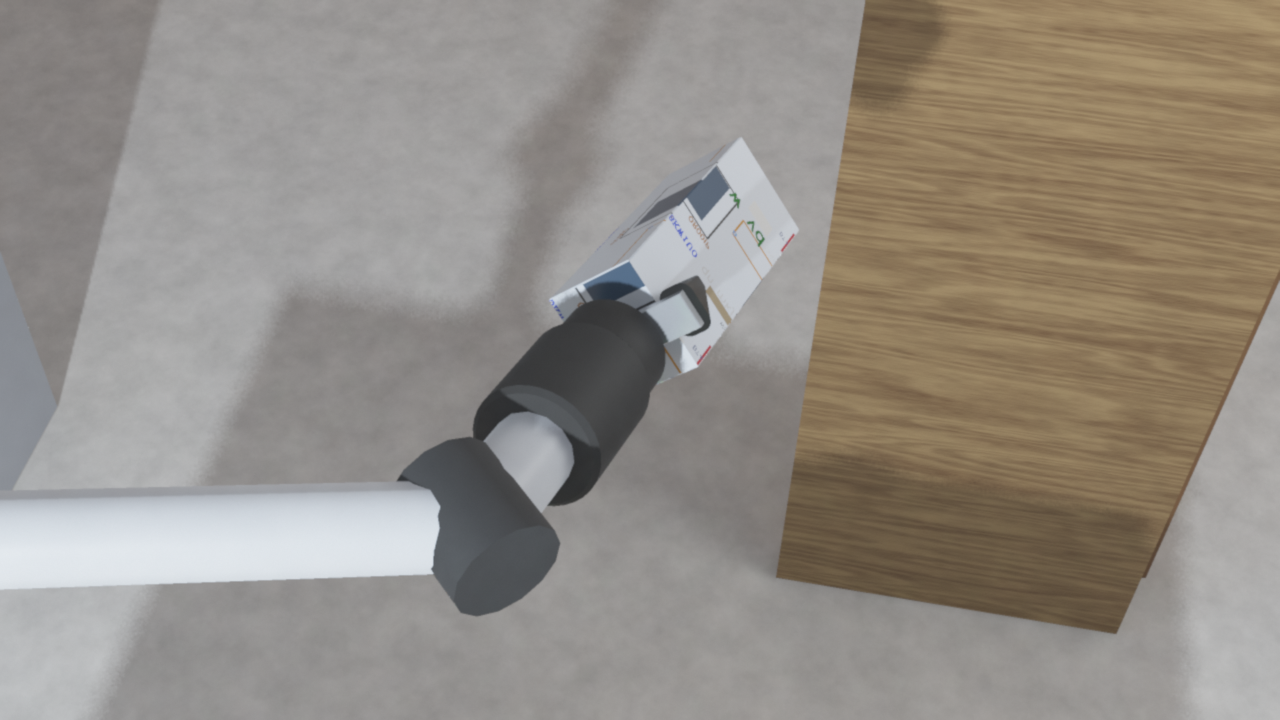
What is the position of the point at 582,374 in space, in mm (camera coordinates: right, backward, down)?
(-29, -828, 7)

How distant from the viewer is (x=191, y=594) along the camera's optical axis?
7.492ft

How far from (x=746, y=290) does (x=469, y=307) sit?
1.70 m

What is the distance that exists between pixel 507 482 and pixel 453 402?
1780mm

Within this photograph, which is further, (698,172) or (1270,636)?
(1270,636)

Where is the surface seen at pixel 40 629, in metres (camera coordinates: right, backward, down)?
(-0.811, -2.240, 0.365)

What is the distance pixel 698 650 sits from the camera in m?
2.25

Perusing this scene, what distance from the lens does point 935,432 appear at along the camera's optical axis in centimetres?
203.4

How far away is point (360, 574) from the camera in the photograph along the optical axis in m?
0.75

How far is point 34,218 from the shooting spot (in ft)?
9.08

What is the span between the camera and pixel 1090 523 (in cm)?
211.0

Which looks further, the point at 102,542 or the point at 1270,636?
the point at 1270,636

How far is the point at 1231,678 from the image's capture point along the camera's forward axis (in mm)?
2238

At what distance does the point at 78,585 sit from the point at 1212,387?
1.48 metres

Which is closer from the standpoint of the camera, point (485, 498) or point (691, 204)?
point (485, 498)

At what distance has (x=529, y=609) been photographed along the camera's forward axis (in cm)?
228.2

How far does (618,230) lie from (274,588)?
1428 millimetres
